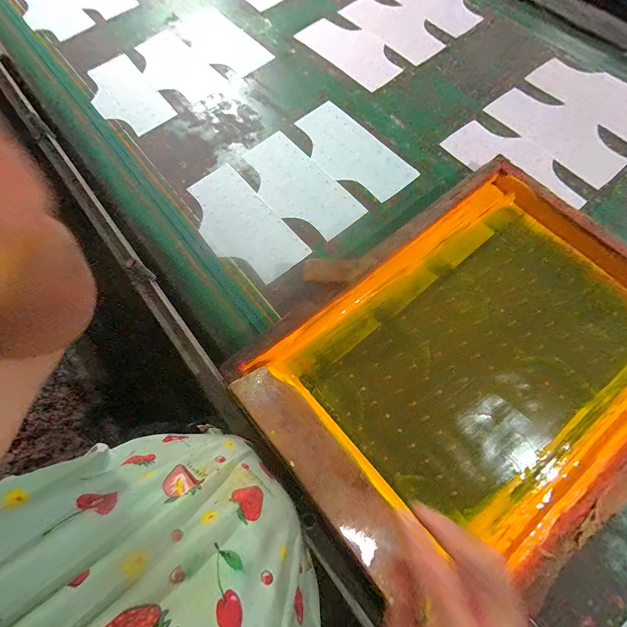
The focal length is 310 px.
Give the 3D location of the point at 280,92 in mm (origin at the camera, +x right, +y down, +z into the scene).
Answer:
(-85, -570, 794)

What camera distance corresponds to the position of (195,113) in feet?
2.571

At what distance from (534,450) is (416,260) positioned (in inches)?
14.66

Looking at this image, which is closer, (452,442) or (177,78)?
(452,442)

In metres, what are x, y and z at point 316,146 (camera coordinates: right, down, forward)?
(0.008, -0.393, 0.726)

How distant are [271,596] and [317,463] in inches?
6.64

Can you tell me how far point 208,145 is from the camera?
2.414 ft

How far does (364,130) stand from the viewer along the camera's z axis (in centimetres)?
73.2

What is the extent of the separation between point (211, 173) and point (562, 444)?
0.856 m

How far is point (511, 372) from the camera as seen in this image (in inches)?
20.95

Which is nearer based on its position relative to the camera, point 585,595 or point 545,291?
point 585,595

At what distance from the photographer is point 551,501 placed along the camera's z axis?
0.460m

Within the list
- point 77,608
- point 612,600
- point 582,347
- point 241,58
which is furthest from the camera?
point 241,58

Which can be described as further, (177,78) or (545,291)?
(177,78)

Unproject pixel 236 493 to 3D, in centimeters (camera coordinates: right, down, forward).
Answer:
(-8.7, 20.4, 35.0)

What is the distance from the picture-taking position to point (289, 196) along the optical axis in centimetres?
68.0

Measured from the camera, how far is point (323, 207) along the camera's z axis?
663mm

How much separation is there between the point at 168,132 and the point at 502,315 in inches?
33.91

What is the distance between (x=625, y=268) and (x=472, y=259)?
0.851 feet

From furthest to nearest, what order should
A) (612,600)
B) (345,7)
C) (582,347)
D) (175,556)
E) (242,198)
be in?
(345,7), (242,198), (582,347), (612,600), (175,556)

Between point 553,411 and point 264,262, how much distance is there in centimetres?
57.5

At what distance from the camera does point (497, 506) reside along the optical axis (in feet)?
1.522

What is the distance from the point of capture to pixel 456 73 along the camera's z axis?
795mm
